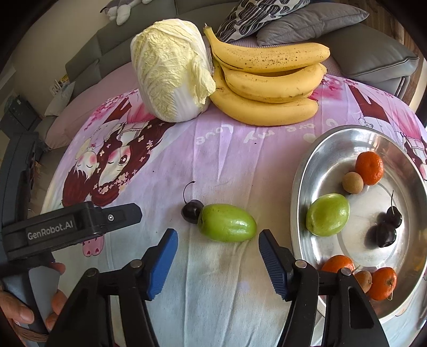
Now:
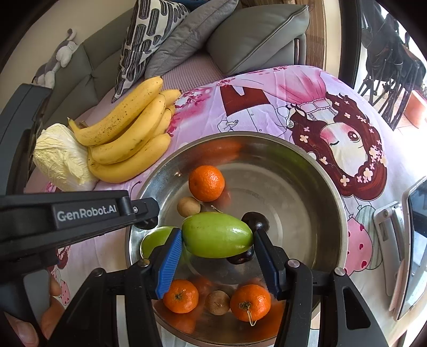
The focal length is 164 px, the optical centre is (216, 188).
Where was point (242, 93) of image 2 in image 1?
[369, 102]
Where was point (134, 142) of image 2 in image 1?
[296, 91]
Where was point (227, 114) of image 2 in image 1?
[363, 114]
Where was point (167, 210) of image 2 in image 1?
[324, 178]
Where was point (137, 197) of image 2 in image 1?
[310, 150]
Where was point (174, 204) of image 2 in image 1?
[330, 175]
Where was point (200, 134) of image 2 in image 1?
[345, 119]
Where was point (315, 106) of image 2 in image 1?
[415, 143]
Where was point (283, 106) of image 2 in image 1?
[399, 131]
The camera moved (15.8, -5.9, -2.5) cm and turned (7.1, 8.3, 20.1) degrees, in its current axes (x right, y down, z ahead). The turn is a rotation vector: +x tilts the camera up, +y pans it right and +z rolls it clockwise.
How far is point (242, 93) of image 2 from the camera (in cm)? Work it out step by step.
Same point in image 1: (369, 102)
Lens distortion: too large to triangulate
Estimated depth ≈ 27.7 cm
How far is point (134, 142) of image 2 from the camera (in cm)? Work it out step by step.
Same point in image 1: (296, 91)
Lens distortion: too large to triangulate
Estimated depth ≈ 22.1 cm
